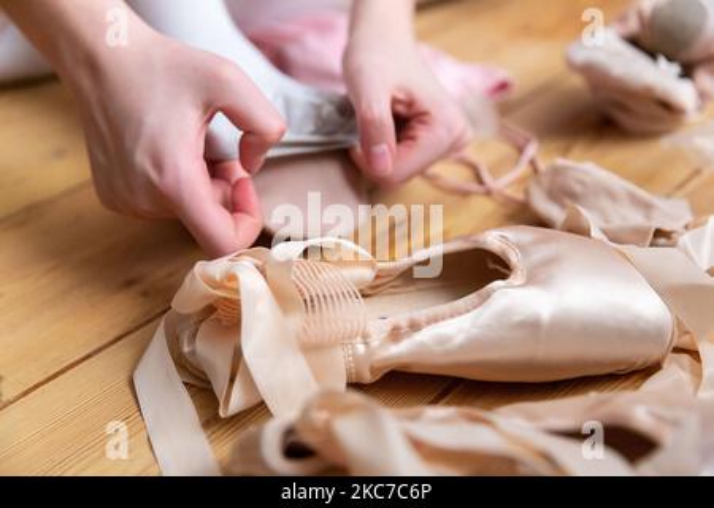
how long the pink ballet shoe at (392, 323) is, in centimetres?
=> Looks like 22.0 cm.
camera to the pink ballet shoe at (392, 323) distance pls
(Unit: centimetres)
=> It's 59.3 cm away.
